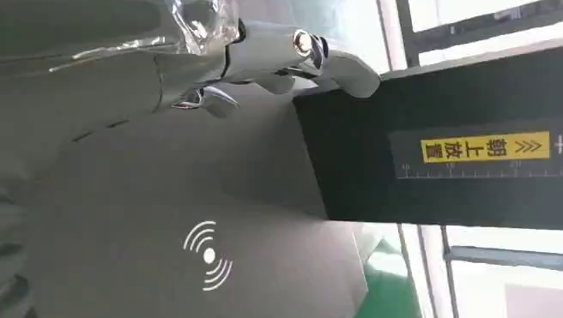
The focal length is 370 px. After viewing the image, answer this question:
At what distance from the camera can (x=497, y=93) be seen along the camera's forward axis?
0.896 ft

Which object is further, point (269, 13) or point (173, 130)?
point (269, 13)

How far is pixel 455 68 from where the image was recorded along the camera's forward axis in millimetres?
283

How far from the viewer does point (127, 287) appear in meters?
0.219

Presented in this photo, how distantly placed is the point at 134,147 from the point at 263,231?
0.495 feet

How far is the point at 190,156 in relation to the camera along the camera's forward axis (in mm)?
268

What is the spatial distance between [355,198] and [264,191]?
107mm

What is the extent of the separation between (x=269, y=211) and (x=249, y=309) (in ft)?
0.291

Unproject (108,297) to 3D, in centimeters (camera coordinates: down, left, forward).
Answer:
(8.0, 10.0, 20.8)

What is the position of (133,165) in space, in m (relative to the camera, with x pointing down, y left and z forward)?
(0.004, 0.091, 0.227)

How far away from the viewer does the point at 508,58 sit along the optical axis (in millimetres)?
261

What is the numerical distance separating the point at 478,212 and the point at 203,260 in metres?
0.237

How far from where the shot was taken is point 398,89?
31.5 cm

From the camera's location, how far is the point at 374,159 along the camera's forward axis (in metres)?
0.356

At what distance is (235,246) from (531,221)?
0.247 m

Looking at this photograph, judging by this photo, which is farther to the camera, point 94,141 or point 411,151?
point 411,151

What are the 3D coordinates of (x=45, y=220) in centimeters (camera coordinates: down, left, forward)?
(3.1, 11.8, 18.3)

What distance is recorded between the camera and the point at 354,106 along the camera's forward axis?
1.139 ft

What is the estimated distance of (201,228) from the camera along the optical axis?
0.273 m

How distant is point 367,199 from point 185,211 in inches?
7.76
